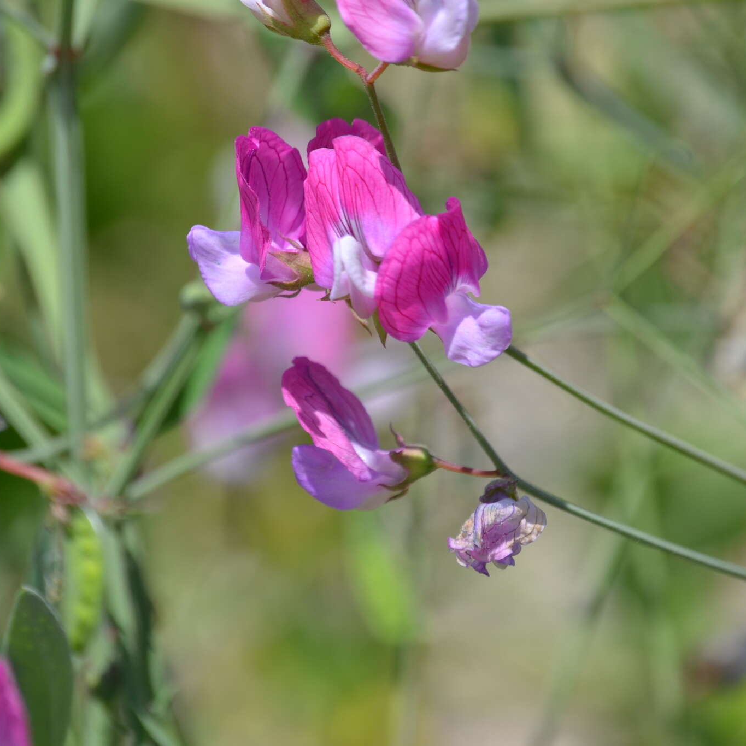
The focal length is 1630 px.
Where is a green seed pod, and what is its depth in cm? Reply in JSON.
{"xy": [81, 581], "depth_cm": 22.4}
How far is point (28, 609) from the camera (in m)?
0.195
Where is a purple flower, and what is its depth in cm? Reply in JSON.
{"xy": [353, 216], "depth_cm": 19.0}
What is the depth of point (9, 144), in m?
0.302
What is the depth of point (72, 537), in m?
0.228
